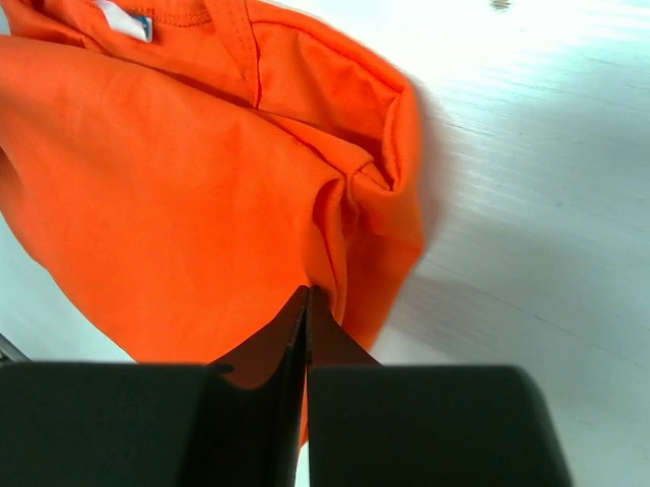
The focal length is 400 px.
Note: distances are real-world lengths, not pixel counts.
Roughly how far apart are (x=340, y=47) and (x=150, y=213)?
4.65 inches

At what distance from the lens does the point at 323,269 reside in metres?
0.141

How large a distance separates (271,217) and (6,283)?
1.560 feet

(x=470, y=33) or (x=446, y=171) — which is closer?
(x=470, y=33)

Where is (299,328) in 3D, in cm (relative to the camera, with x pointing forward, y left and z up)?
(10.3, 0.7, -2.0)

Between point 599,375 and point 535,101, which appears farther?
point 599,375

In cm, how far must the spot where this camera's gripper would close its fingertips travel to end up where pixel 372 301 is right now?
3.8

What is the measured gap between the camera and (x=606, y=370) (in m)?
0.141

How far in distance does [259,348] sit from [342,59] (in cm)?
11.0

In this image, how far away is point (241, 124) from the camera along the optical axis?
142 mm

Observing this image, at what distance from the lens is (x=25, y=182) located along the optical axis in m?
0.241

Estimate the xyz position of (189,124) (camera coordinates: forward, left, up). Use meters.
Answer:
(0.151, 0.052, 0.048)

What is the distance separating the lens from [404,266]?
16.4cm

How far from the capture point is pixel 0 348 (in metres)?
0.587

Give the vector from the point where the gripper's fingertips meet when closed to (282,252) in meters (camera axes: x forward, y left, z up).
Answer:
(0.006, 0.010, 0.016)

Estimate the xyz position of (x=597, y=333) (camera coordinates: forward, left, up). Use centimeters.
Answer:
(13.8, -9.5, -2.9)

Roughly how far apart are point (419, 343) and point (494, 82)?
0.363ft

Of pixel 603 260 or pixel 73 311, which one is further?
pixel 73 311

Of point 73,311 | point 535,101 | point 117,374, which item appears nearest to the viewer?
point 117,374

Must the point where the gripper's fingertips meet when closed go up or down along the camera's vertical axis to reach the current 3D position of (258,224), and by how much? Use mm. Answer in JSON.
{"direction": "up", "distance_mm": 26}

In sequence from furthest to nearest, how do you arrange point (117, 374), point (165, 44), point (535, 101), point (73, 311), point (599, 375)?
point (73, 311) > point (165, 44) > point (599, 375) > point (535, 101) > point (117, 374)

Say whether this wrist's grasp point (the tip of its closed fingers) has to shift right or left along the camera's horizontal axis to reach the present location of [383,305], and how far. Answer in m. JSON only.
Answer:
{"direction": "right", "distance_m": 0.032}

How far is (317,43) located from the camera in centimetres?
14.7

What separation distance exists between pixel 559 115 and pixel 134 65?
0.165m

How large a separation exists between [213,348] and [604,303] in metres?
0.169

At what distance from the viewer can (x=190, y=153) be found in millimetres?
155

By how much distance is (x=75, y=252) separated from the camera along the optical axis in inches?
9.54
